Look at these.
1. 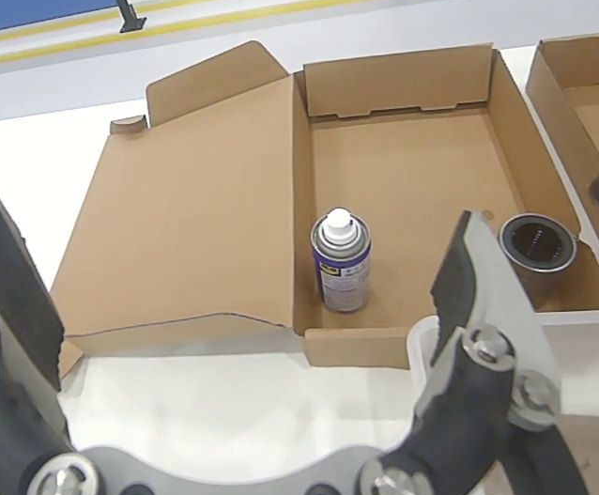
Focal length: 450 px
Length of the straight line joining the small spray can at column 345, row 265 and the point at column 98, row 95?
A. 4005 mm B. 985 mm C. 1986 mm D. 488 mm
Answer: C.
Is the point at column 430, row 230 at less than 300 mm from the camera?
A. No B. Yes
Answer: A.
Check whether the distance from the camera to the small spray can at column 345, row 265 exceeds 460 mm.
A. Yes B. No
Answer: B.
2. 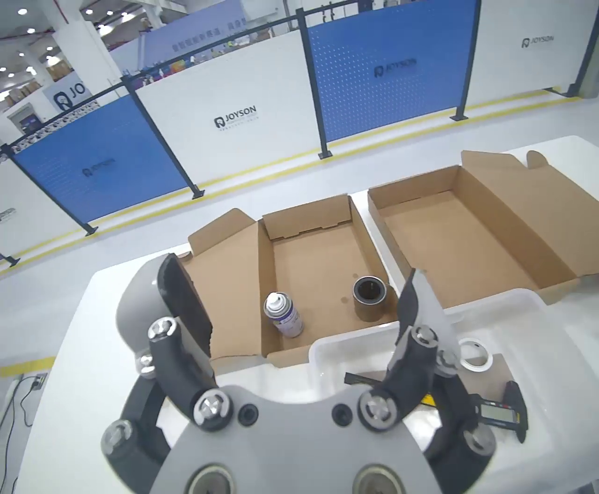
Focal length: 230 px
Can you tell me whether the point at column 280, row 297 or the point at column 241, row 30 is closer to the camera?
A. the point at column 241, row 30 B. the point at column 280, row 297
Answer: B.
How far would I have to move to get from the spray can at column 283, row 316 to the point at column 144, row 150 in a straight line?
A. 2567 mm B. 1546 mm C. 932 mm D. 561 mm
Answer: A.
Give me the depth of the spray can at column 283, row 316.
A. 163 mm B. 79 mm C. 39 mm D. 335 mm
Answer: D.
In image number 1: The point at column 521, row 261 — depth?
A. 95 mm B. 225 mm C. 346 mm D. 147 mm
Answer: C.
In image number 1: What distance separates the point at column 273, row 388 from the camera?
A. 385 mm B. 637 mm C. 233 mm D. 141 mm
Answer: A.
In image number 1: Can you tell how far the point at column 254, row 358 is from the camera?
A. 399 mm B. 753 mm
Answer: A.
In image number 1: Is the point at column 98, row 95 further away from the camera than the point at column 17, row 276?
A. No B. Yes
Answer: B.
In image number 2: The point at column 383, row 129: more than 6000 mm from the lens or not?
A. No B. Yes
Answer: A.
